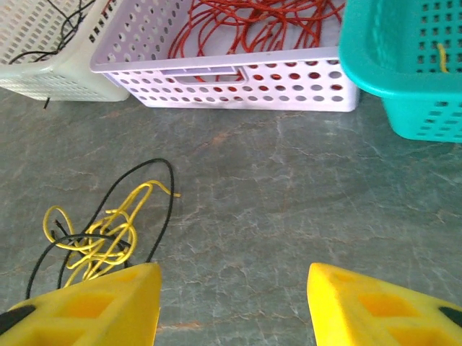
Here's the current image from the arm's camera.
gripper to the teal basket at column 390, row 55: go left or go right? right
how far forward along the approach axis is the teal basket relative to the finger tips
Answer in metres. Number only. 0.159
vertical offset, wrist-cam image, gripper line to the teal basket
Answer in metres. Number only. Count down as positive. -0.058
